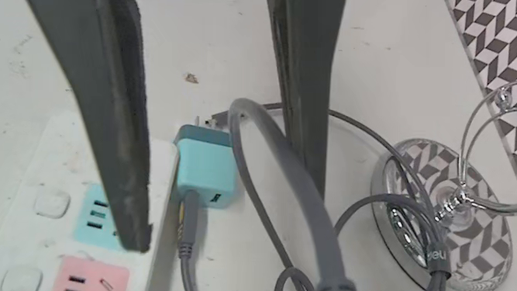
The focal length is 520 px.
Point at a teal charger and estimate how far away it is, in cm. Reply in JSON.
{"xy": [207, 159], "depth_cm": 36.8}
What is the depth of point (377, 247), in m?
0.430
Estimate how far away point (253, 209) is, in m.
0.399
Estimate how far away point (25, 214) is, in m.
0.289
